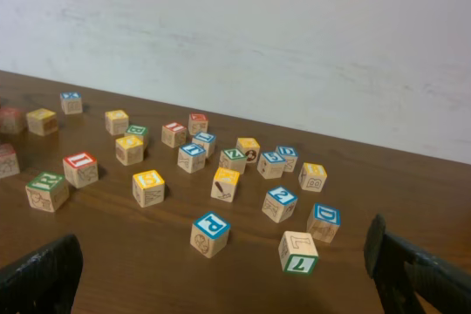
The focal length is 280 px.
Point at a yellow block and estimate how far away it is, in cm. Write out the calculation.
Location: (227, 175)
Opposite edges: (217, 173), (237, 178)
Span in the image = sqrt((237 - 217)**2 + (178 - 173)**2) = 21 px
Real span ~ 2.8 cm
Depth = focal length * real span / span in the image = 280 * 2.8 / 21 = 37.3 cm
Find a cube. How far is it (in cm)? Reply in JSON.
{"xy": [0, 156], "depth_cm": 33.8}
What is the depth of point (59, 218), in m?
0.311
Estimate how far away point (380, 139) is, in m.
0.612
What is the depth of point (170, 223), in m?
0.331
